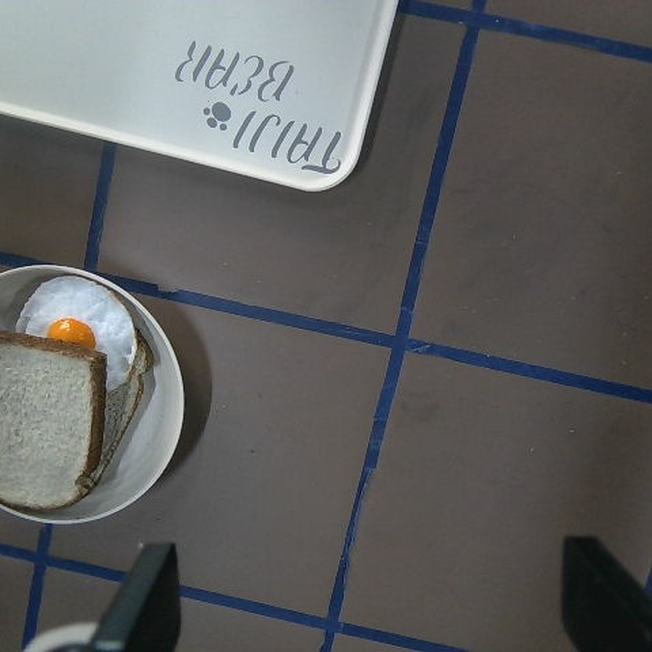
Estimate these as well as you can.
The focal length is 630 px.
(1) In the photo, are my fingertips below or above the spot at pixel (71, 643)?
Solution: The fingertips appear above the spot at pixel (71, 643) in the photo.
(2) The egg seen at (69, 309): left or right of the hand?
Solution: I'm going with left.
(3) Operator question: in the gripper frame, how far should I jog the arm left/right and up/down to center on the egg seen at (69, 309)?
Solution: Move 19.7 centimetres left and 3.6 centimetres up.
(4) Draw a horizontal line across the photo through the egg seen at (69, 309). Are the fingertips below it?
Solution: Yes.
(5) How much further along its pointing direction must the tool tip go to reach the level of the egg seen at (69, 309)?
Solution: The egg seen at (69, 309): 31.2 centimetres.
